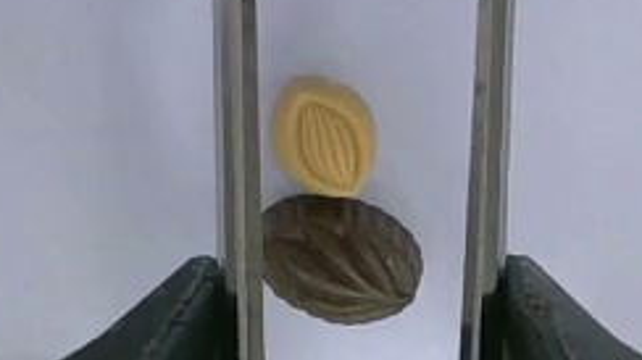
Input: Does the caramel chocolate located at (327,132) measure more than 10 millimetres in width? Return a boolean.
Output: true
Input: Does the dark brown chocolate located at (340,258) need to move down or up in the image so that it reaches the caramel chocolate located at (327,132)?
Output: up
